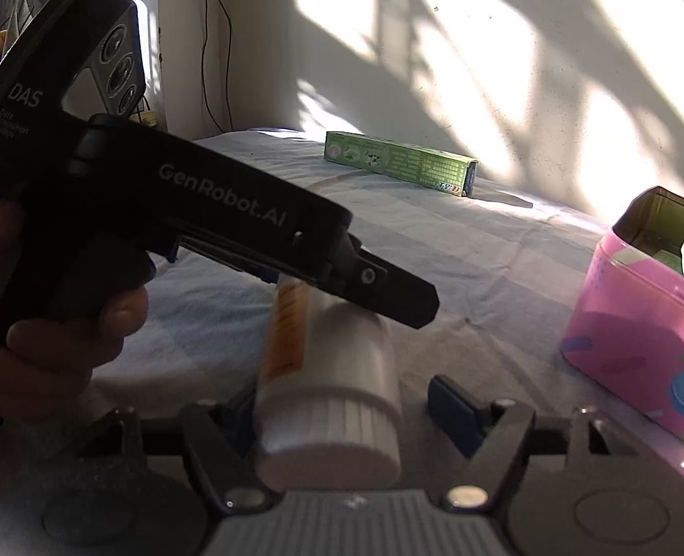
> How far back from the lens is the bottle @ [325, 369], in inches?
3.9
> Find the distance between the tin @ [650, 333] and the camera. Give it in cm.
12.4
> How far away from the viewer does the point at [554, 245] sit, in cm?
29.0
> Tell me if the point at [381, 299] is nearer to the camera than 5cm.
No.
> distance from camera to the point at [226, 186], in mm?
84
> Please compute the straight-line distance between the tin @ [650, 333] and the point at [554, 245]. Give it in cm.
18.0
